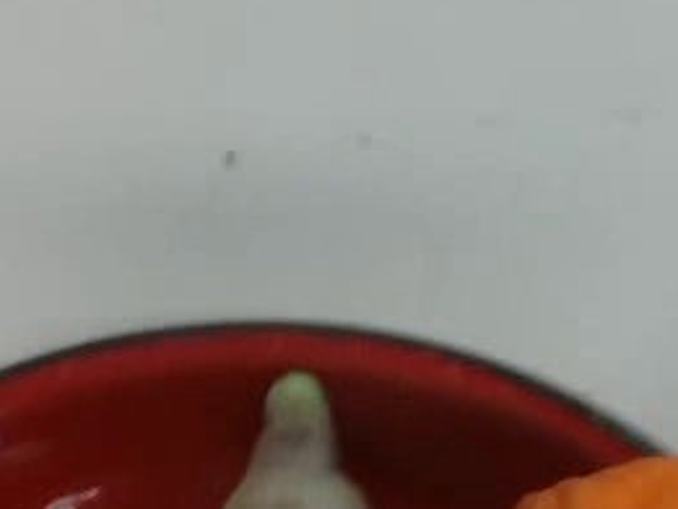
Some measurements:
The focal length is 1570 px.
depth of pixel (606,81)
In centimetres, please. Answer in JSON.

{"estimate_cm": 33.5}

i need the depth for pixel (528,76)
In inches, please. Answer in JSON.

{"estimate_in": 13.4}

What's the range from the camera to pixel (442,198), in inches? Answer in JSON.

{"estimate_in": 13.0}

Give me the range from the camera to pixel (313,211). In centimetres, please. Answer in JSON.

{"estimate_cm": 33.5}

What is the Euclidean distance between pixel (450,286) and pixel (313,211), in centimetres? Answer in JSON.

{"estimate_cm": 3.6}

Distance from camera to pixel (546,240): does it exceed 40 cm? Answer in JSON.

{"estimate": false}

